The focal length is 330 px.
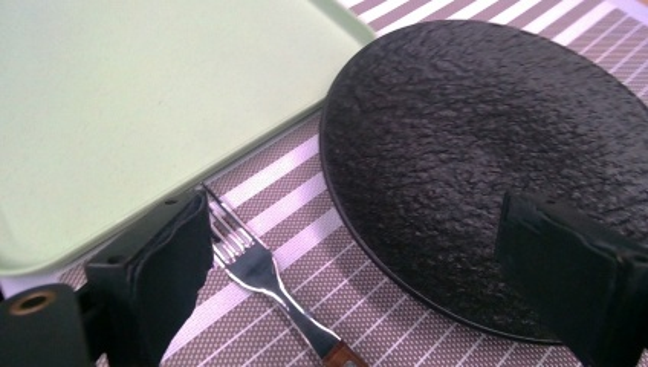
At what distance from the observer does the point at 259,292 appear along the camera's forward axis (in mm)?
168

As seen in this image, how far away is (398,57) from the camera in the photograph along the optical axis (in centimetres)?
22.3

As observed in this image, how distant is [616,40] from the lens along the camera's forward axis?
269 millimetres

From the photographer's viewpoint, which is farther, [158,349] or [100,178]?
[100,178]

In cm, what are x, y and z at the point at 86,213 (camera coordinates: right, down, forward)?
(-13.0, 1.6, 18.0)

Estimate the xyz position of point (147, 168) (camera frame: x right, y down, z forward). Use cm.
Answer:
(-10.4, -0.8, 19.5)

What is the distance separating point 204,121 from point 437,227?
155 mm

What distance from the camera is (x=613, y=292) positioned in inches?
2.41

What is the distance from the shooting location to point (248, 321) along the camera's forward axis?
6.38 inches

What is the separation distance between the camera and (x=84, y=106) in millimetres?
212

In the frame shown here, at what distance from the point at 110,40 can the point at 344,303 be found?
243 millimetres

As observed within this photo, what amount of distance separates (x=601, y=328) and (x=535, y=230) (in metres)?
0.023

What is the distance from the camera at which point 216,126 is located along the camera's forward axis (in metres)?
0.212

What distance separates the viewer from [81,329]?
2.06 inches

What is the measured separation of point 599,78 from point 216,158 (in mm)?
253

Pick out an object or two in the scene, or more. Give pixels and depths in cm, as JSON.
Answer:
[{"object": "fork", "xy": [263, 271], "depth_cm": 17.1}, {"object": "striped mat", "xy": [306, 184], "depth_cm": 19.8}, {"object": "plate", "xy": [491, 153], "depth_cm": 20.3}]

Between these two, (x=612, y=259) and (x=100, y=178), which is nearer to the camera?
(x=612, y=259)

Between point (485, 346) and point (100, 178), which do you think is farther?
point (100, 178)
